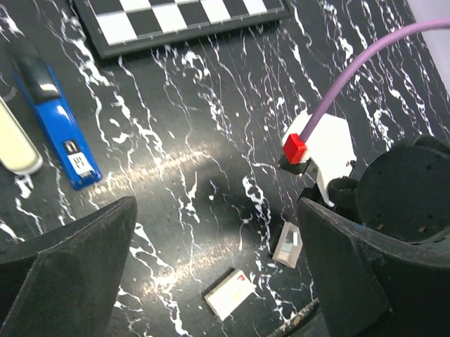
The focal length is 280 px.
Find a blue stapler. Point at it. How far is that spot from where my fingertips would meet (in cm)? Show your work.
Where the fingertips would meet: pixel (216, 204), depth ≈ 14.9 cm
Blue stapler: pixel (61, 130), depth ≈ 26.4 cm
Forward = object depth − fingertip depth = 26.4 − 14.9 = 11.5 cm
Right of the fingertips ≈ -15.1 cm
Down from the fingertips ≈ -5.7 cm
Total distance = √(forward² + right² + down²) = √(11.5² + (-15.1)² + (-5.7)²) = 19.8 cm
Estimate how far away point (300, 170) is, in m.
0.235
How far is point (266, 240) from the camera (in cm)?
37.8
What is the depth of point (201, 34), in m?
0.372
